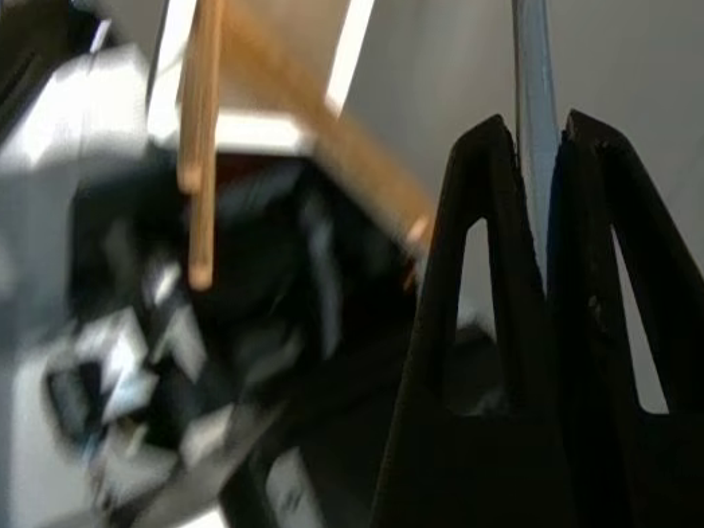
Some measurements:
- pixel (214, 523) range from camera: 18.9 inches
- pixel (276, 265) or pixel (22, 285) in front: pixel (22, 285)
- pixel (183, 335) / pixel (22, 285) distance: 7.0 inches
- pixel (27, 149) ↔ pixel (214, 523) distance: 13.2 inches
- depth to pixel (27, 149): 26.6 inches
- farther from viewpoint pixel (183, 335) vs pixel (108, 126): pixel (183, 335)
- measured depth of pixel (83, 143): 27.0 inches
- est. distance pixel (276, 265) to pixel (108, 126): 9.1 inches
